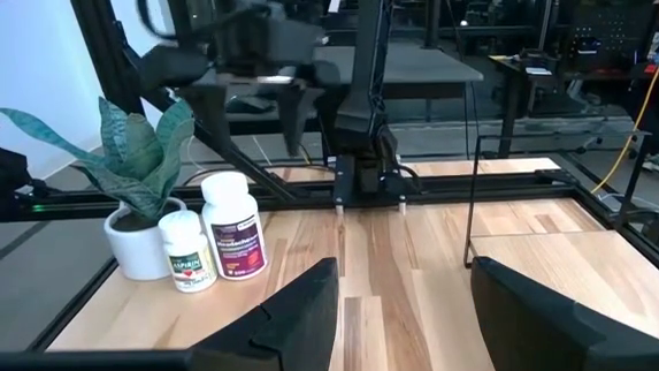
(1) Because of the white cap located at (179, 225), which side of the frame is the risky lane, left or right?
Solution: left
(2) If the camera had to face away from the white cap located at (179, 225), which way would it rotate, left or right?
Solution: right
